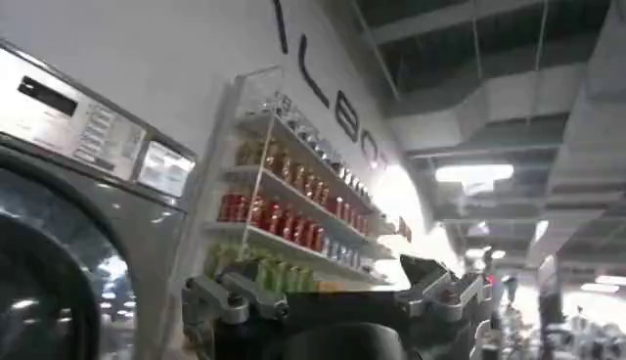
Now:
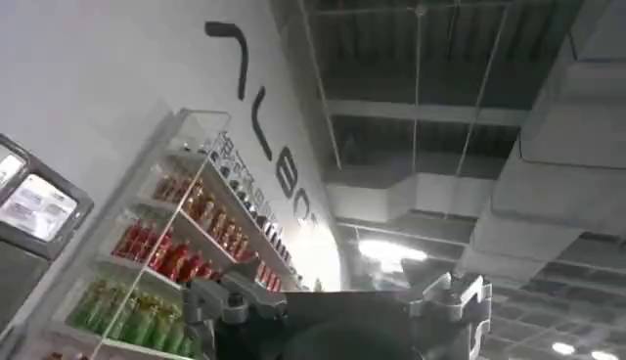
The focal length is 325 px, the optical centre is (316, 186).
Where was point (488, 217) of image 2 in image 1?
[584, 107]
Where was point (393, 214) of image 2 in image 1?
[467, 133]
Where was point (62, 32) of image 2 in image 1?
[119, 32]
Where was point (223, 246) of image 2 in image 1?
[308, 196]
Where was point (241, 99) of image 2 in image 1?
[285, 53]
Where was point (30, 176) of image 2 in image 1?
[151, 143]
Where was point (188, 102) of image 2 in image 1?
[239, 69]
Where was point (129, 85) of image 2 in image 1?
[186, 66]
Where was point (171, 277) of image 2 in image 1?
[271, 231]
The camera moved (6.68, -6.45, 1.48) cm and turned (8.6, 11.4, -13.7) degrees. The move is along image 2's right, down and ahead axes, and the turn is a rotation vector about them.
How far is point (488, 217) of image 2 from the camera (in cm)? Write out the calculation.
Same point in image 1: (584, 107)
Lens distortion: small
With the camera's turn undone = (584, 107) rotated by (-8.6, -11.4, 13.7) degrees = (492, 213)
Disparity in x = 492 - 488 = 4 px, too small to triangulate
Estimated depth ~ 448.6 cm
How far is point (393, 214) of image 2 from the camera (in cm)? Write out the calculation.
Same point in image 1: (467, 133)
Lens distortion: small
With the camera's turn undone = (467, 133) rotated by (-8.6, -11.4, 13.7) degrees = (396, 211)
Disparity in x = 396 - 393 = 3 px, too small to triangulate
Estimated depth ~ 553.7 cm
